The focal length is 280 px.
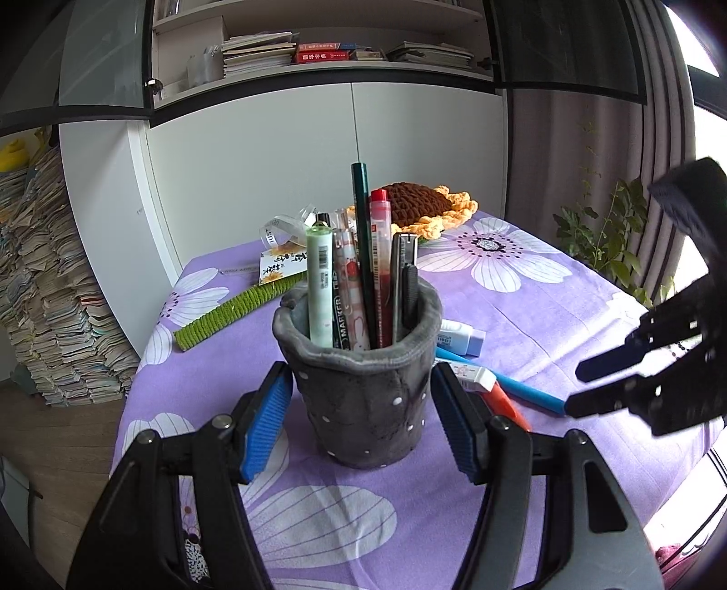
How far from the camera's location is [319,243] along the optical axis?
0.104 meters

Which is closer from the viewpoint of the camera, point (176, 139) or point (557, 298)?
point (557, 298)

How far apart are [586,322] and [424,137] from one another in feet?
2.167

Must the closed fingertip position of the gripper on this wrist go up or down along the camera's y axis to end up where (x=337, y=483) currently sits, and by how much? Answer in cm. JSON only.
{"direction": "down", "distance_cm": 7.5}

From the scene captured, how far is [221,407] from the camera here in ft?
0.605

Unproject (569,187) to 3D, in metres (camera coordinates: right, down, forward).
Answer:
(0.628, -0.336, 0.639)

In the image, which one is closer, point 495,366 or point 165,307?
point 495,366

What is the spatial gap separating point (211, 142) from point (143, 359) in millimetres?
526

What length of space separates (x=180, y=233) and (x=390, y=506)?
728 mm

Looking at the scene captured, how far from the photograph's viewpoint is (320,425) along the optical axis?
12.4cm

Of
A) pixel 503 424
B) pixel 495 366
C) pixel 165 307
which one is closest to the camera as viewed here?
pixel 503 424

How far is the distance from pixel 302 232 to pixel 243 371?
7.24 inches

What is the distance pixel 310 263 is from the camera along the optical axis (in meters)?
0.109

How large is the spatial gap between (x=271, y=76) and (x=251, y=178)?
0.887 ft

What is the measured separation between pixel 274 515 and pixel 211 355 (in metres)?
0.167

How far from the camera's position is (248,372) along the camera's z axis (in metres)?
0.216

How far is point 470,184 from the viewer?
0.804 meters

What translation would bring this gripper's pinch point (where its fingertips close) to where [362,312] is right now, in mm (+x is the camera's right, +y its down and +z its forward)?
(-1, -27, 0)

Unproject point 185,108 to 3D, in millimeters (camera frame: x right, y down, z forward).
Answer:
(-433, -452, 448)

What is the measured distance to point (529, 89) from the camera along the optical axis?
0.615m

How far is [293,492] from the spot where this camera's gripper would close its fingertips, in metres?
0.092

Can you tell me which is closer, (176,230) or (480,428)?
(480,428)

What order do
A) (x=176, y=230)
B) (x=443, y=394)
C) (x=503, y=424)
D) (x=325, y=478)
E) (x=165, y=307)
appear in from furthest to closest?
(x=176, y=230), (x=165, y=307), (x=325, y=478), (x=443, y=394), (x=503, y=424)

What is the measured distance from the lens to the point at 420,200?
1.120 ft

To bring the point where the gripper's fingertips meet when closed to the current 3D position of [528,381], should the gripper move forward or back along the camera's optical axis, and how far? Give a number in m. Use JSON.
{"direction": "forward", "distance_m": 0.052}

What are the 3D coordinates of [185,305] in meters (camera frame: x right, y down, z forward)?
(-0.239, 0.012, 0.315)

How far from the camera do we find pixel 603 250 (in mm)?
494
